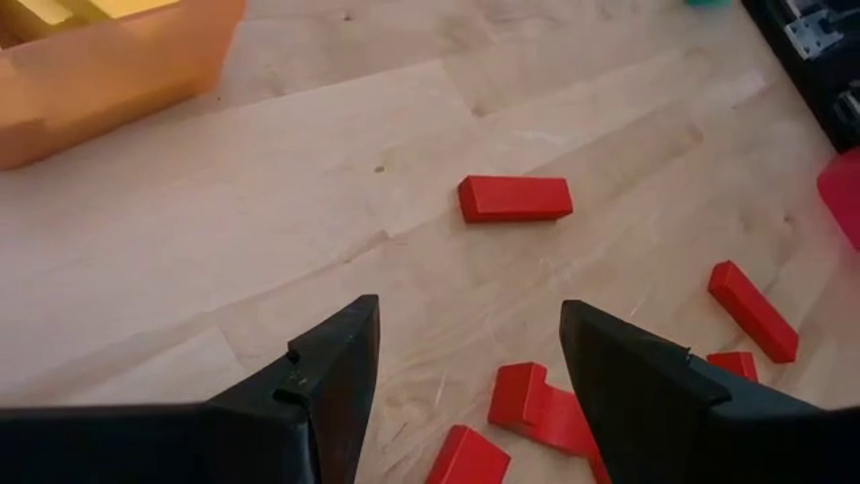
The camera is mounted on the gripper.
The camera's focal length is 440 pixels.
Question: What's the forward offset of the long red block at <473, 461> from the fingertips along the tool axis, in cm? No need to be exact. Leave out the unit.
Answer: 6

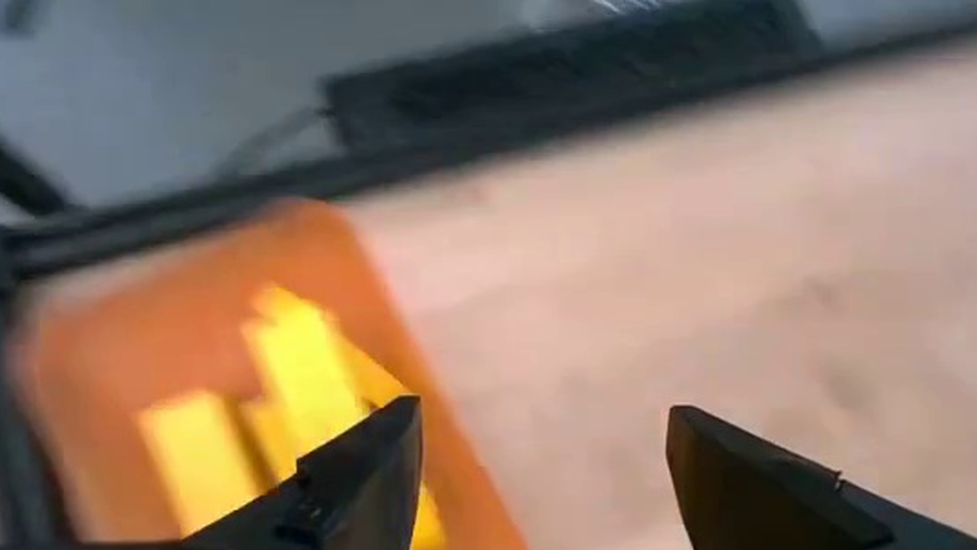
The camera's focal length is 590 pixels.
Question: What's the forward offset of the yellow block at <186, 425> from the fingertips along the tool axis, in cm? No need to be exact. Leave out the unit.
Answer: 11

